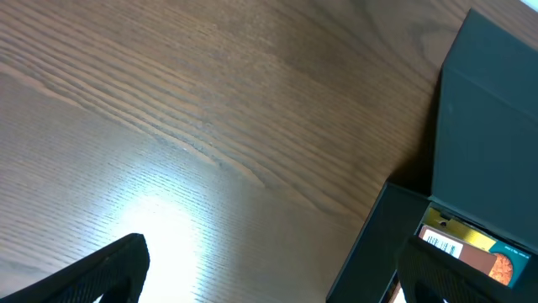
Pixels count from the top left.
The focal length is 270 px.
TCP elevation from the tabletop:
235 mm.
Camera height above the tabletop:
325 mm.
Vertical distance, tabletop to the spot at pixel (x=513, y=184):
51 mm.
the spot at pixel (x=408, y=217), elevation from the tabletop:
63 mm.
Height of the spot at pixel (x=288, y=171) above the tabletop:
0 mm.
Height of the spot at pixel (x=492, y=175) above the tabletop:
54 mm.
